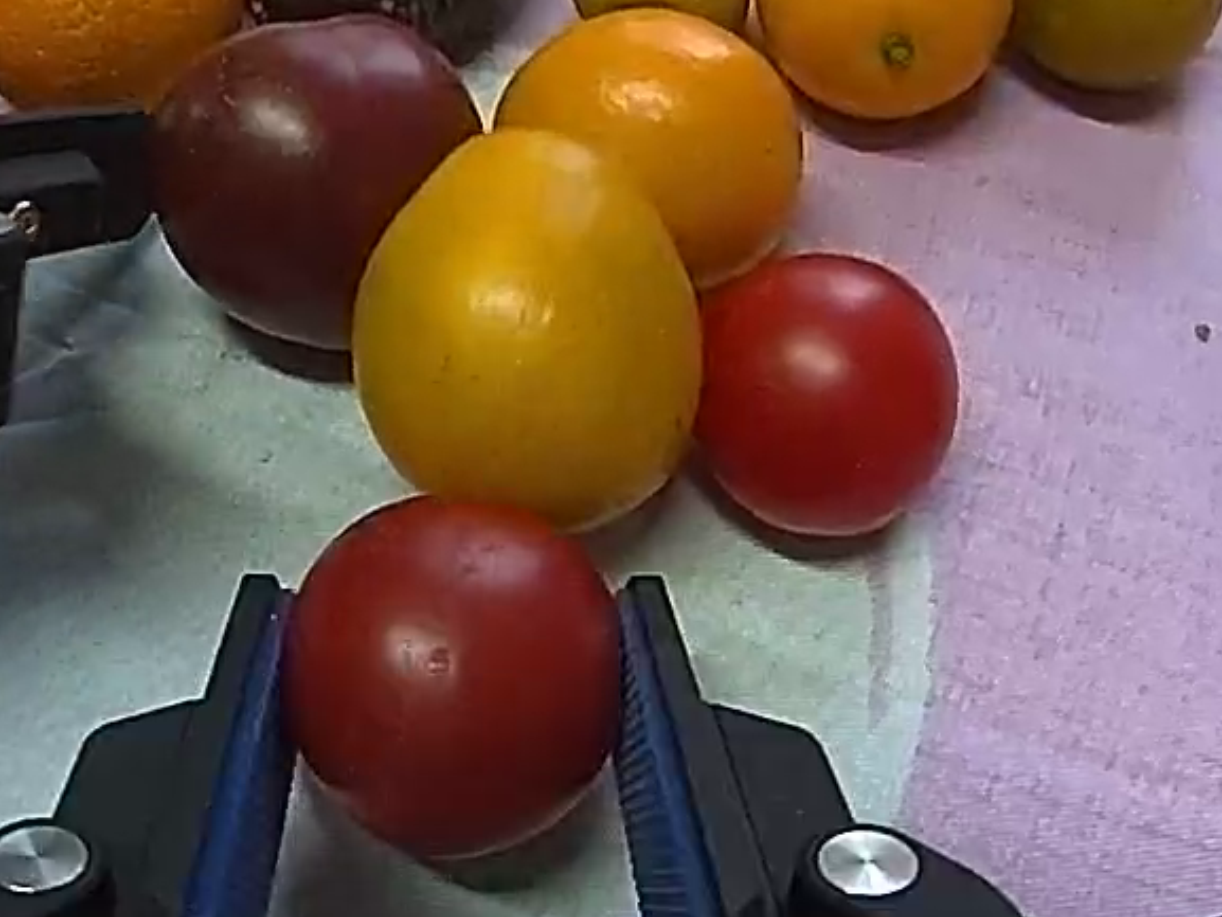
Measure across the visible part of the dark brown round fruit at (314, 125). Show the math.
Actual size: about 3.9 cm
Edges: (210, 295), (381, 17)
Apparent size = sqrt((381 - 210)^2 + (295 - 17)^2) = 326 px
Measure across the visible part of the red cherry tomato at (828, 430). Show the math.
Actual size: about 3.0 cm
Edges: (828, 255), (828, 534)
Apparent size = 534 - 255 = 279 px
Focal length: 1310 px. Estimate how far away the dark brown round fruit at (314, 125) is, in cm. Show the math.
Distance = focal length * actual size / apparent size = 1310 * 3.9 / 326 = 15.7 cm
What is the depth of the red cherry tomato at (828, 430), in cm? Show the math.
Distance = focal length * actual size / apparent size = 1310 * 3.0 / 279 = 14.1 cm
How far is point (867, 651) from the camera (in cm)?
13.4
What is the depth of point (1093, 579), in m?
0.135
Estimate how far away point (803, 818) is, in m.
0.084
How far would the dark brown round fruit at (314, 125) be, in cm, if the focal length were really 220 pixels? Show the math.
Distance = focal length * actual size / apparent size = 220 * 3.9 / 326 = 2.6 cm
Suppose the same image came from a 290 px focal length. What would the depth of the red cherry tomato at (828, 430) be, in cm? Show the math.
Distance = focal length * actual size / apparent size = 290 * 3.0 / 279 = 3.1 cm
